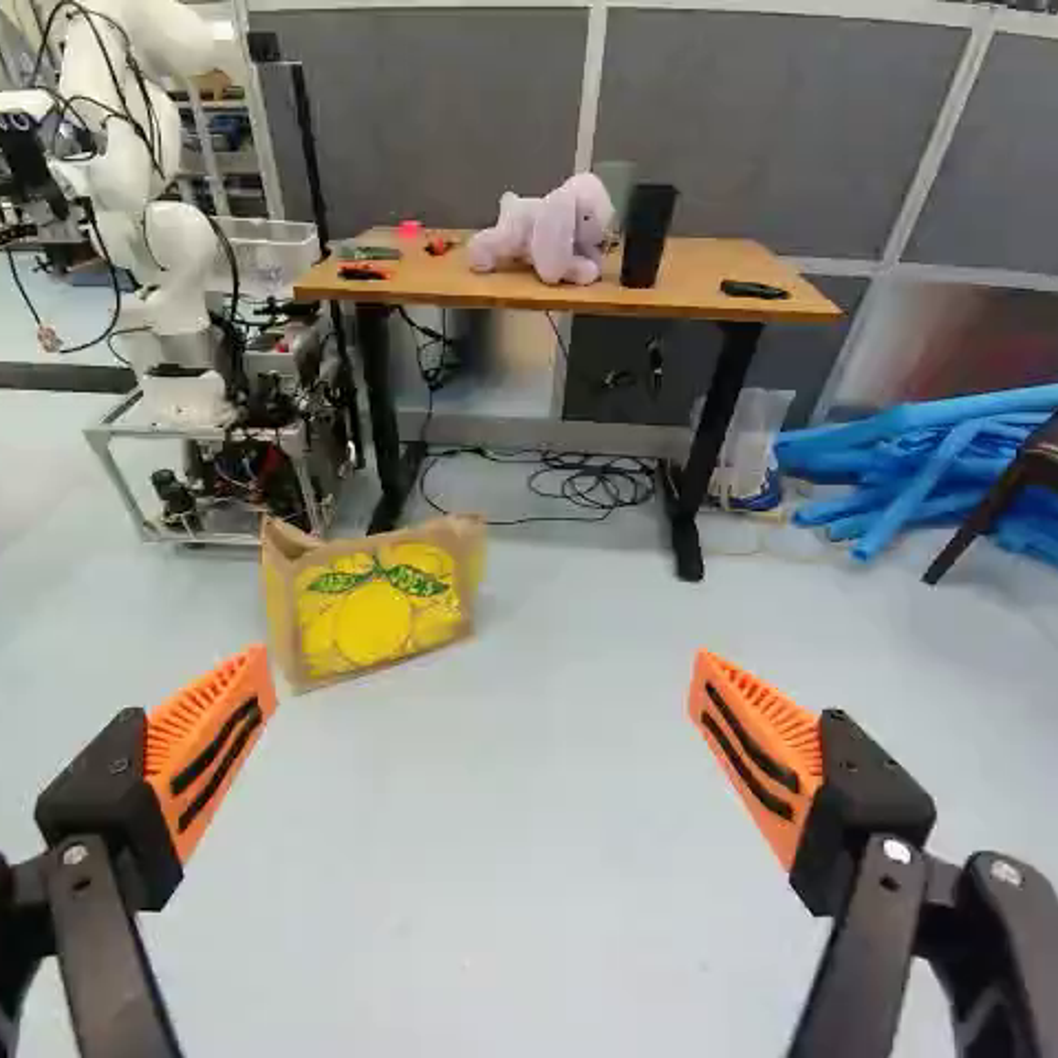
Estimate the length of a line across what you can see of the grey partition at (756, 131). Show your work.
True span ≈ 80.0 cm
Edges: (598, 118), (925, 145)
Span in the image = √((925 - 598)² + (145 - 118)²) = 328 px
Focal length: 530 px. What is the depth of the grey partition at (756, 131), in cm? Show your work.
Depth = focal length · true span / span in the image = 530 · 80.0 / 328 = 129.3 cm
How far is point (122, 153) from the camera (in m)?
0.813
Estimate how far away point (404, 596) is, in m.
1.180
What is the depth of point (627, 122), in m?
1.305
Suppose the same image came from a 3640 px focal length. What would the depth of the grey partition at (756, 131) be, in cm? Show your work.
Depth = focal length · true span / span in the image = 3640 · 80.0 / 328 = 887.8 cm
